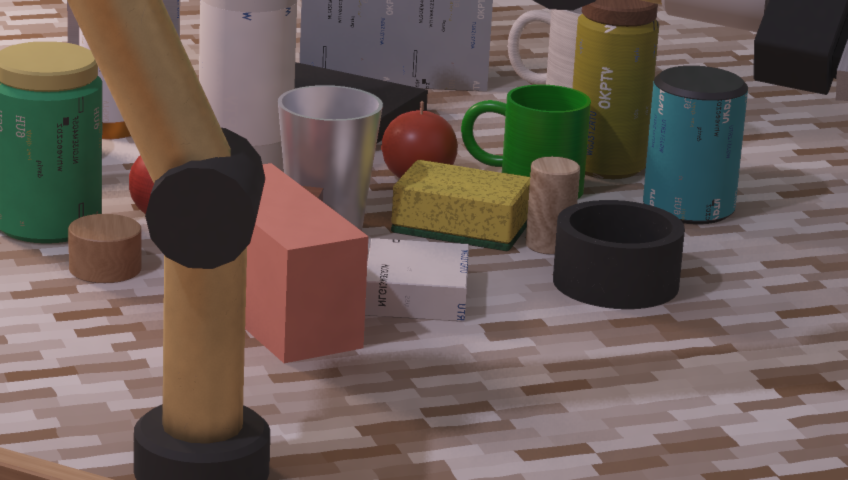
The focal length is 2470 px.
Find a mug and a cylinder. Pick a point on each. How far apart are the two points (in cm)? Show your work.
Mug: at (535, 128), depth ~ 194.9 cm
Cylinder: at (549, 200), depth ~ 185.9 cm
Difference across the image ~ 5.9 cm
Depth difference = 194.9 - 185.9 = 9.0 cm
Straight-line distance = sqrt(difference across the image**2 + depth difference**2) = sqrt(5.9**2 + 9.0**2) = 10.8 cm
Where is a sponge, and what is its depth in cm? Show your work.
Location: (461, 205)
Opposite edges: (393, 194), (527, 215)
Size in the image = sqrt((527 - 393)**2 + (215 - 194)**2) = 136 px
Actual size ~ 10.5 cm
Depth = focal length * actual size / size in the image = 2470 * 10.5 / 136 = 190.7 cm
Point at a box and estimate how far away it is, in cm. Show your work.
Location: (417, 280)
Opposite edges: (367, 276), (466, 282)
Size in the image = sqrt((466 - 367)**2 + (282 - 276)**2) = 99 px
Actual size ~ 7.0 cm
Depth = focal length * actual size / size in the image = 2470 * 7.0 / 99 = 174.6 cm
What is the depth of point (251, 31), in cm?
191.0
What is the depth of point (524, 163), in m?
1.963
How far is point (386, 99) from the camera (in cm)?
212.1
